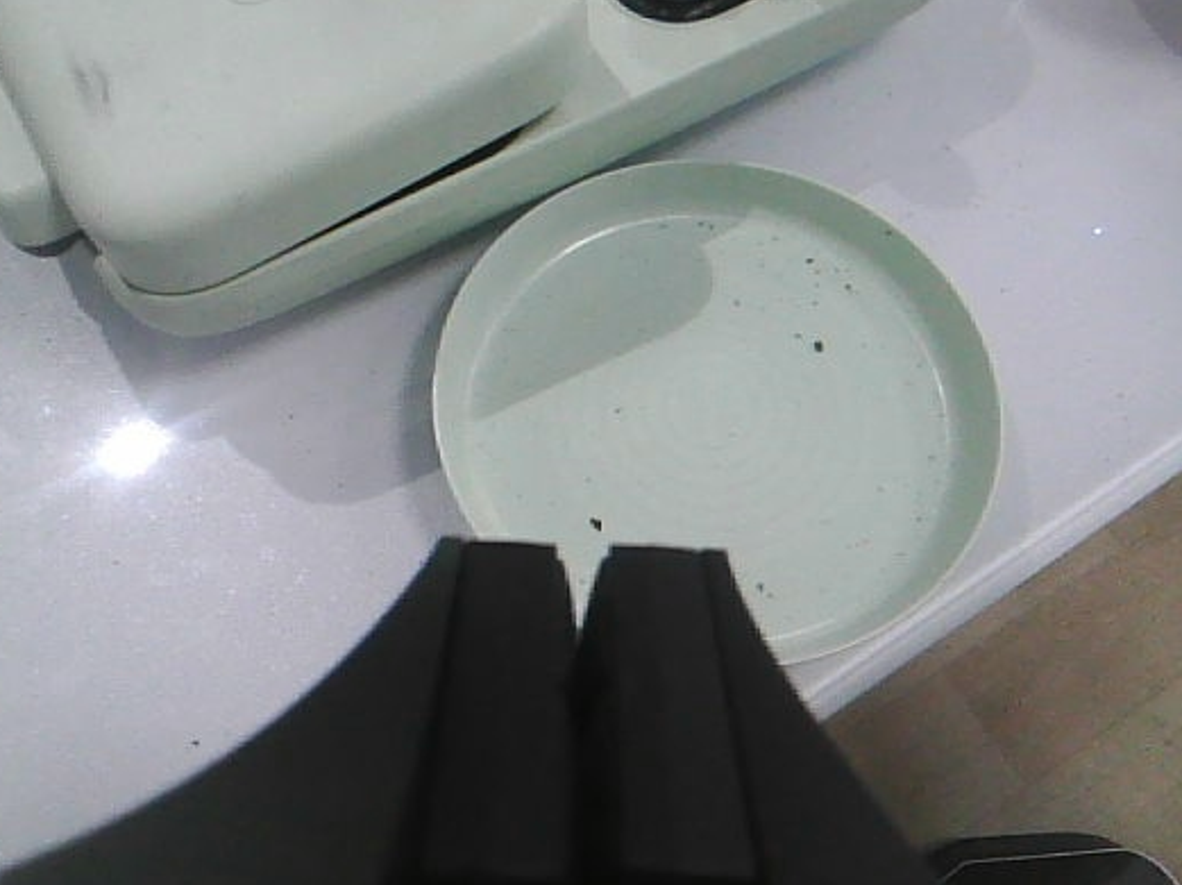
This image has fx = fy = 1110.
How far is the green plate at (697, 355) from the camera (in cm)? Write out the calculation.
Real size ≈ 18.4 cm
Opposite edges: (450, 315), (993, 480)
Size in the image = √((993 - 450)² + (480 - 315)²) = 568 px
Distance = focal length × real size / size in the image = 1110 × 18.4 / 568 = 36.0 cm
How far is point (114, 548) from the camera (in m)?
0.355
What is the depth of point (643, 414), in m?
0.375
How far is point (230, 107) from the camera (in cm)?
31.5
